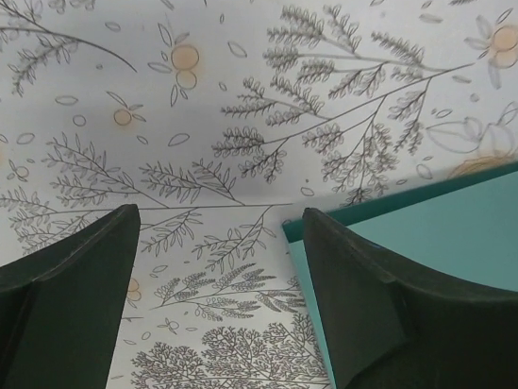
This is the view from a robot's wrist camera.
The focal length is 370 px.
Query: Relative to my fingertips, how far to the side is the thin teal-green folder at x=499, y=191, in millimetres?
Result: 136 millimetres right.
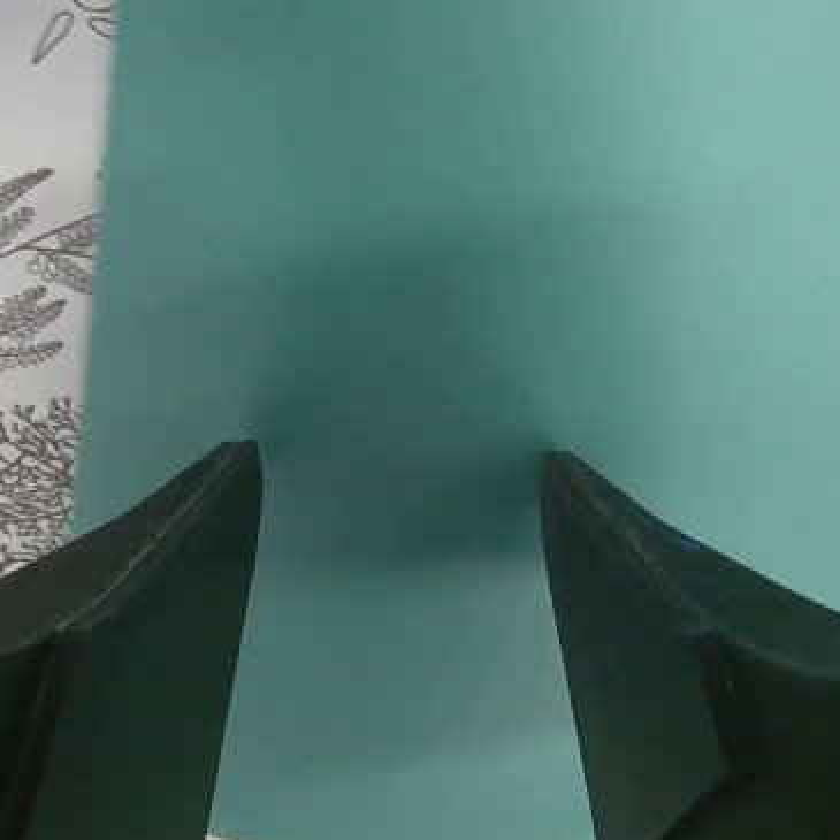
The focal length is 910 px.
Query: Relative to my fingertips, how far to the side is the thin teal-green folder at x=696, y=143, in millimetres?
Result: 43 millimetres right.
